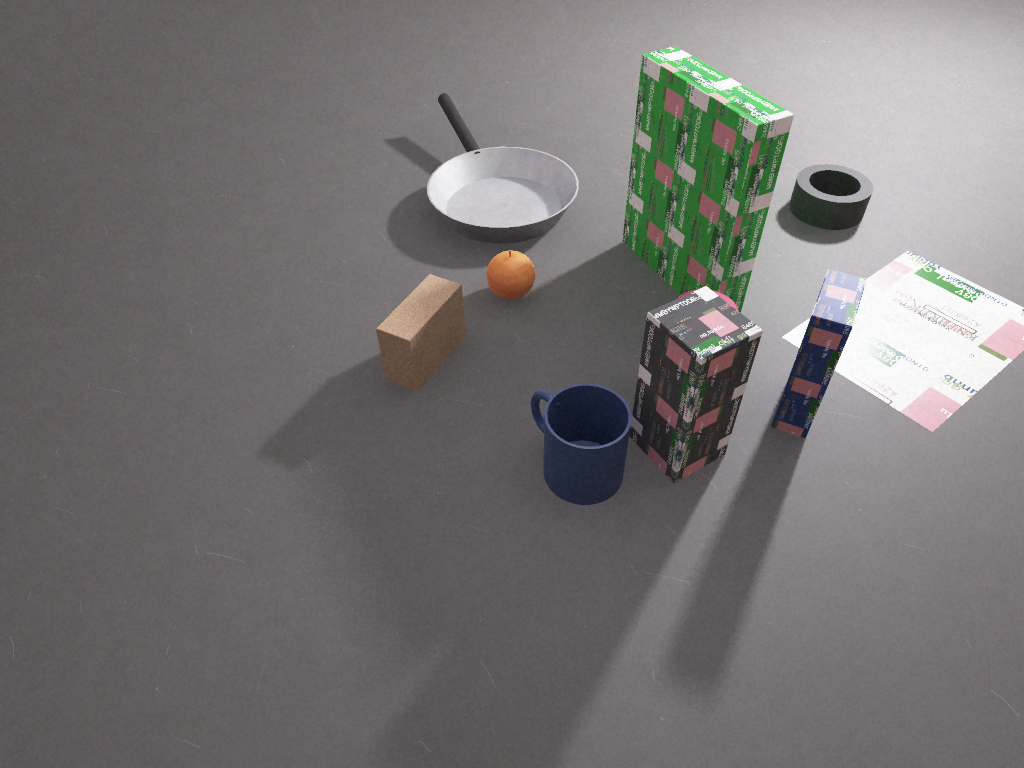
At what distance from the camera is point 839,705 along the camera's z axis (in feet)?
2.056

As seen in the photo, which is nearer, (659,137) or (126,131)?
(659,137)

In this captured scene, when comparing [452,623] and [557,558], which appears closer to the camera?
[452,623]

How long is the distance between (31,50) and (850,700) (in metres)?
2.046

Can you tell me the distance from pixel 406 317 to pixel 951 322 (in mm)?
717

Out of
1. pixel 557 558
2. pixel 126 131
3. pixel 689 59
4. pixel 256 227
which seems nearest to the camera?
pixel 557 558

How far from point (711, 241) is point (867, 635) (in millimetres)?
482

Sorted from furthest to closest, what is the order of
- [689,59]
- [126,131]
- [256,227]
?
[126,131] → [256,227] → [689,59]

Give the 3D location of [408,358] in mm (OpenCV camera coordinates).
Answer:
(-123, -30, 857)

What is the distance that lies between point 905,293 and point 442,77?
1.012 meters

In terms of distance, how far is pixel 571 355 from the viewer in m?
0.936

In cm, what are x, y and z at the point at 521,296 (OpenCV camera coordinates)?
(1.3, -12.1, 100.1)

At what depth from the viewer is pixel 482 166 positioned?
1.228 meters

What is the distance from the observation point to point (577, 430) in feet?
2.685

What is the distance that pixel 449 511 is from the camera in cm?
77.4

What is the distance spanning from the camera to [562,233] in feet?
3.689

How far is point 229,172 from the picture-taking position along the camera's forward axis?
1.275 m

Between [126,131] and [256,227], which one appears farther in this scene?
[126,131]

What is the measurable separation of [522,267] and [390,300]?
0.195 meters

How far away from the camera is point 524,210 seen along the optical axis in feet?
3.819

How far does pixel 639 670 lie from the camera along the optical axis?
2.138ft

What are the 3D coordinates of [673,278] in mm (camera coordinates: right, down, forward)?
(226, -148, 1014)

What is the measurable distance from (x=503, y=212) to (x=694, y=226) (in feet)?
1.141
